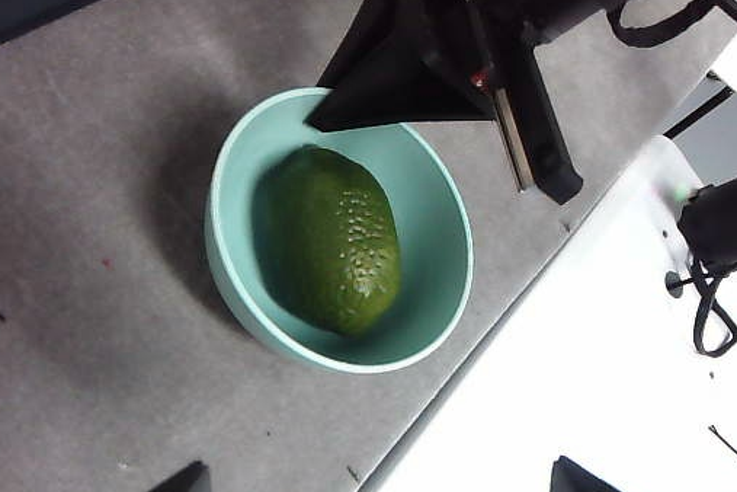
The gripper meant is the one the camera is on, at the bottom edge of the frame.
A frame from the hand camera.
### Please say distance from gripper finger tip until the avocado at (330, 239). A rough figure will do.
It's 156 mm.

